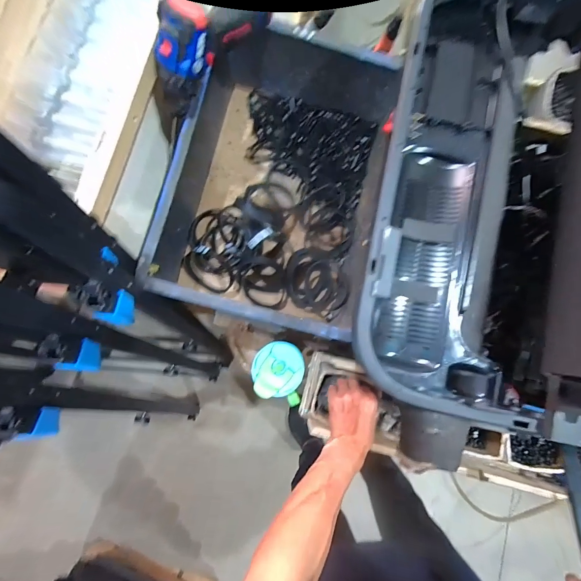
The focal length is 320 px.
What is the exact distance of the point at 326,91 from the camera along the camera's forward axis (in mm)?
634

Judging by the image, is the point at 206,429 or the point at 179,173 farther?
the point at 206,429

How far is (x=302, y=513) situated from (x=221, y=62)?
2.185 ft

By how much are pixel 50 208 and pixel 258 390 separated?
0.422 meters

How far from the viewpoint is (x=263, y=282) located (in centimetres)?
64.8

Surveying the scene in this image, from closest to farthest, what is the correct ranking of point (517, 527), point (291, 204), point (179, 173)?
point (179, 173) < point (291, 204) < point (517, 527)

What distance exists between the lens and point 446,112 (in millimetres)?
372

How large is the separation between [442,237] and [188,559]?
1.315m

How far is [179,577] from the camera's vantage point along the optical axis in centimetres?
103.6

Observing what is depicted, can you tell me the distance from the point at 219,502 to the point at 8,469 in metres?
0.700

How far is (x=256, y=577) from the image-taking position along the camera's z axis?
0.308m

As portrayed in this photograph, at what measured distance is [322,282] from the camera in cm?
64.3

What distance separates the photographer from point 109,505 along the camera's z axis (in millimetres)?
1101

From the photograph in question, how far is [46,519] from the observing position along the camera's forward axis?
116.0cm

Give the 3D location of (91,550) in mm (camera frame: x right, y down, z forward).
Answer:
(-611, 799, 992)

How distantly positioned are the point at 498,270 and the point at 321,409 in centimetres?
44.3

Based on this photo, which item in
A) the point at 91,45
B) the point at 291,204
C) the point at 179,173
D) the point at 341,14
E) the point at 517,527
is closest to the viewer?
the point at 179,173

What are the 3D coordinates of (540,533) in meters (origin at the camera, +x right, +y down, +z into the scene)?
(0.806, 0.783, 1.038)

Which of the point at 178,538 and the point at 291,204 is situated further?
the point at 178,538

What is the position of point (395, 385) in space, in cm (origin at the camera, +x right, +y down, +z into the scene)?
(10.0, 9.0, 30.6)

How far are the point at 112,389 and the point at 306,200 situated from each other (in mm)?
975

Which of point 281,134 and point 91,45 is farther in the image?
point 91,45

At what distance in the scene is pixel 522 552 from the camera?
105.7 centimetres
